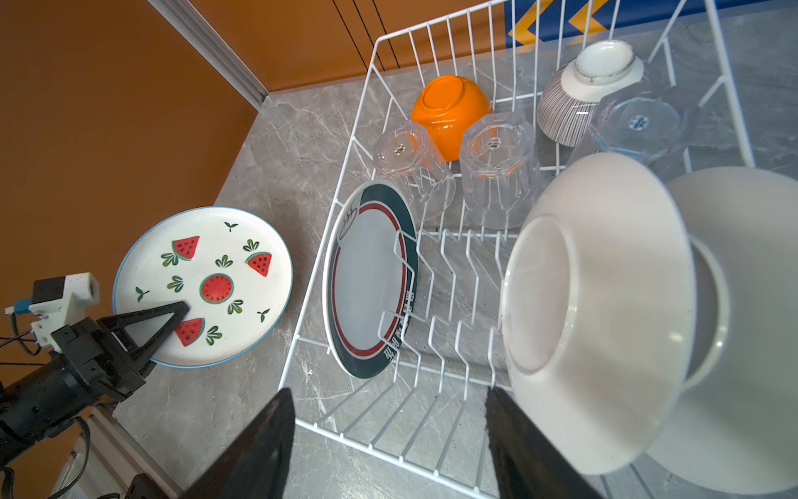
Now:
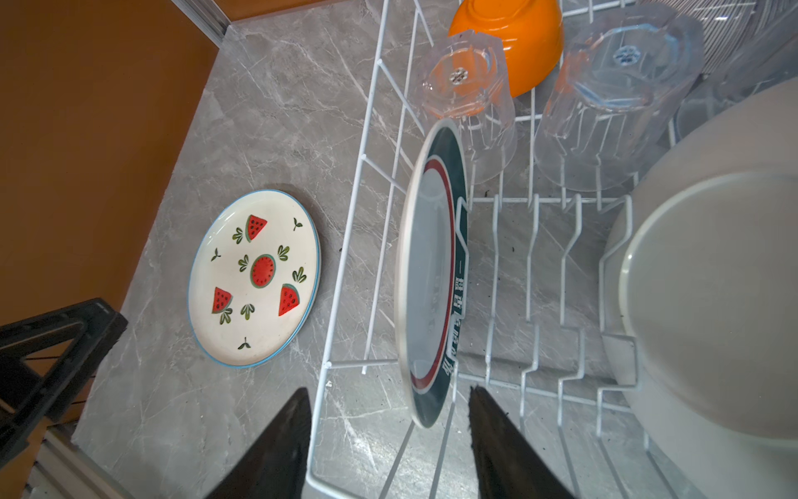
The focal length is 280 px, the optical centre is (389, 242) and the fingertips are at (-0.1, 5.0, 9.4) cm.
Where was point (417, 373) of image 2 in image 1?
[355, 344]
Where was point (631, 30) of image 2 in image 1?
[498, 127]
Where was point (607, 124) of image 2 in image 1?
[496, 183]
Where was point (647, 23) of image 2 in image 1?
[507, 123]
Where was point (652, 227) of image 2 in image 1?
[516, 253]
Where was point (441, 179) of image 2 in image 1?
[387, 217]
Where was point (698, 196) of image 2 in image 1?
[530, 233]
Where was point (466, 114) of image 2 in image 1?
[405, 173]
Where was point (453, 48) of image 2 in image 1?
[396, 131]
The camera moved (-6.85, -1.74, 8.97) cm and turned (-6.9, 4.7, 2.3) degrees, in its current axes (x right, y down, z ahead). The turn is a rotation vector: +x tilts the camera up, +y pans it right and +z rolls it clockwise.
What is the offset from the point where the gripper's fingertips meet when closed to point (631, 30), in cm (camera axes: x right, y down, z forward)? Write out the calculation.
Same point in image 1: (498, 127)
Lens distortion: small
Without the rotation = (498, 127) rotated by (6.9, -4.7, -2.3) degrees = (472, 85)
Parallax in x = 472 − 631 = -159 px
Pixels from centre = 472 − 389 = 83 px
Depth = (focal length × move right − pixels from centre × move ahead) ÷ parallax = (280 × (-6.85) − 83 × 8.97) ÷ (-159) = (-1918 − 744.51) ÷ (-159) = -2662.51 ÷ (-159) = 16.7 cm
Right of the camera ≈ 14.5 cm
Down from the camera ≈ -11.8 cm
From the fingertips = (right, down, depth) − fingertips = (14.5, -11.8, 16.7) − (-0.1, 5.0, 9.4) = (14.6, -16.8, 7.3) cm
Between the fingers? no
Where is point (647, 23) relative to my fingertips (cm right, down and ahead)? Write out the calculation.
Same point in image 1: (507, 123)
Lens distortion: small
Without the rotation = (507, 123) rotated by (6.9, -4.7, -2.3) degrees = (481, 81)
Parallax in x = 481 − 647 = -166 px
Pixels from centre = 481 − 389 = 92 px
Depth = (focal length × move right − pixels from centre × move ahead) ÷ parallax = (280 × (-6.85) − 92 × 8.97) ÷ (-166) = (-1918 − 825.24) ÷ (-166) = -2743.24 ÷ (-166) = 16.5 cm
Right of the camera ≈ 15.2 cm
Down from the camera ≈ -12.1 cm
From the fingertips = (right, down, depth) − fingertips = (15.2, -12.1, 16.5) − (-0.1, 5.0, 9.4) = (15.3, -17.1, 7.1) cm
Between the fingers? no
